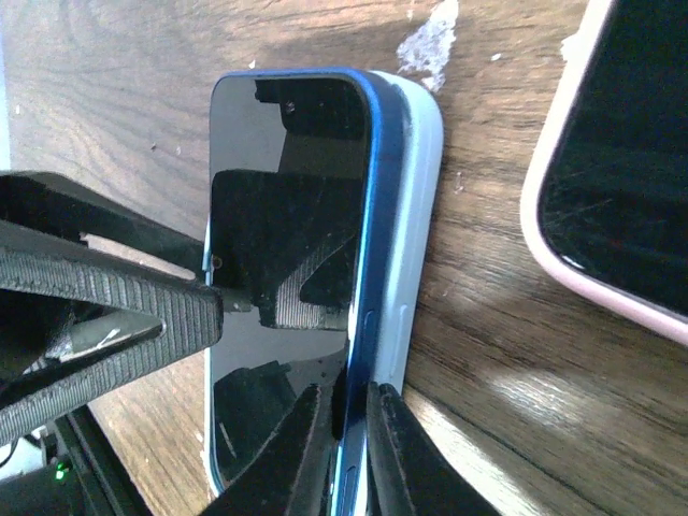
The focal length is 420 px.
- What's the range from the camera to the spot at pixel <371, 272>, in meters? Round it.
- ~0.09m
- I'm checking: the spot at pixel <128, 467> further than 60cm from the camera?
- no
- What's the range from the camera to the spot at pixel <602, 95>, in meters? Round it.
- ~0.06m
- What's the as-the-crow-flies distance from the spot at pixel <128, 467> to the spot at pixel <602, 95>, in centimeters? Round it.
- ~32cm
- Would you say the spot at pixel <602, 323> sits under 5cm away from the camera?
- no
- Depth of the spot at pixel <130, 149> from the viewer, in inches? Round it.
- ~8in
